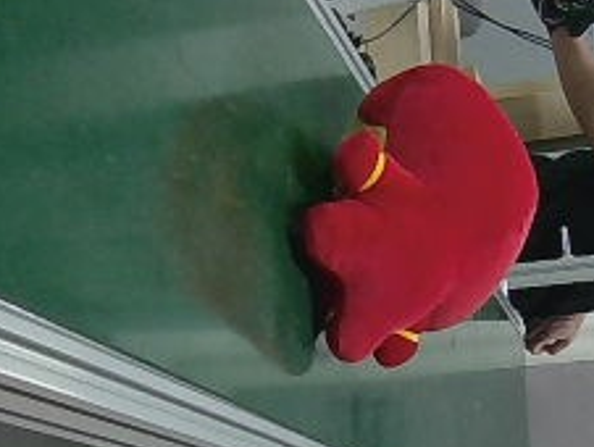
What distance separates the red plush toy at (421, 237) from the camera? Approx. 66.0 cm.
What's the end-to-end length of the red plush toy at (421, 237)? Approx. 17.6 cm.
